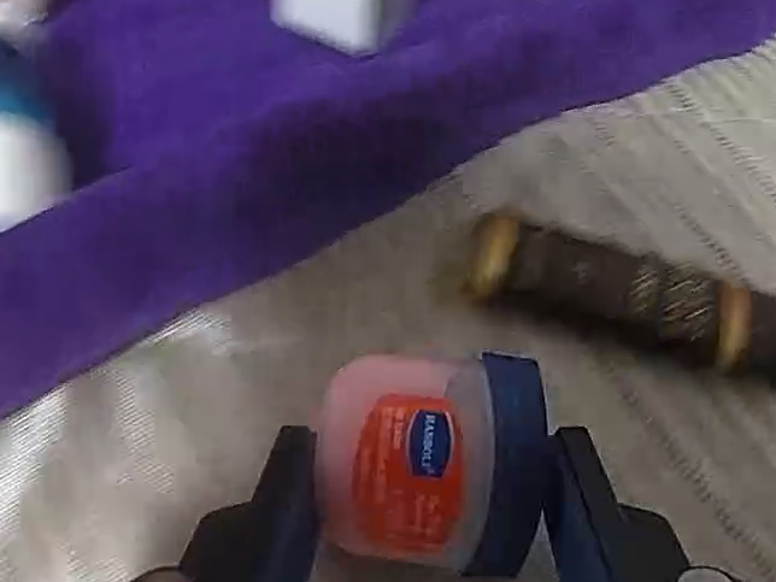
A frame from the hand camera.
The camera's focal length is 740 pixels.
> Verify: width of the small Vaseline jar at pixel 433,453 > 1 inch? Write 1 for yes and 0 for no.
1
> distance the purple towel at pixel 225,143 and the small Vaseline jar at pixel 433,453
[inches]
2.6 inches
